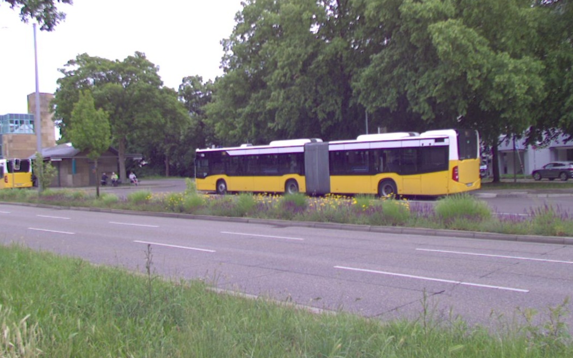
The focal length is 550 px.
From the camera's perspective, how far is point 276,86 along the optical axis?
109 ft

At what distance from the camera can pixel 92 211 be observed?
2614cm

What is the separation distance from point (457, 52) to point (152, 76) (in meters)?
32.1

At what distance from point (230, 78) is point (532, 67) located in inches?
751

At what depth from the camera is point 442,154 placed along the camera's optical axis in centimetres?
2407

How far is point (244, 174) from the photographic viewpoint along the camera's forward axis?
3484 centimetres

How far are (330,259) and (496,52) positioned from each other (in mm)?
21723

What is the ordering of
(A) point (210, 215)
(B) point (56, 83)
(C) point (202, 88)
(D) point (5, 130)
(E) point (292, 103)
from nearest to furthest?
(A) point (210, 215) < (E) point (292, 103) < (B) point (56, 83) < (D) point (5, 130) < (C) point (202, 88)

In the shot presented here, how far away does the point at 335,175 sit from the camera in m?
27.8

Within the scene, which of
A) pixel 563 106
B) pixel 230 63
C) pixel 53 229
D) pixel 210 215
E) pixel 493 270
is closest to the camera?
pixel 493 270

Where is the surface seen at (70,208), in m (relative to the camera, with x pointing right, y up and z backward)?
(-11.25, -1.50, -27.83)

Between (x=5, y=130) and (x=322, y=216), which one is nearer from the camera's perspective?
(x=322, y=216)

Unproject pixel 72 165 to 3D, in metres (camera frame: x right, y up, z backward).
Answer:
(-21.37, 1.37, -53.33)

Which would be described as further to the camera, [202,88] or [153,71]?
[202,88]

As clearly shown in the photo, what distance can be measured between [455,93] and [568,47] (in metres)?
6.37

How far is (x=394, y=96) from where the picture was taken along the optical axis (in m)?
27.9

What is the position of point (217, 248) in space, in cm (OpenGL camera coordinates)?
(-150, -146, -1165)

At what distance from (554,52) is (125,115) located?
120 feet

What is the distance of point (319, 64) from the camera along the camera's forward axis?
31.6 m

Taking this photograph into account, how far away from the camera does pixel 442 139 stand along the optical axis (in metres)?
24.0

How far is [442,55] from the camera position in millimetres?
23603

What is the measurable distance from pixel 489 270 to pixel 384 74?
2210 cm
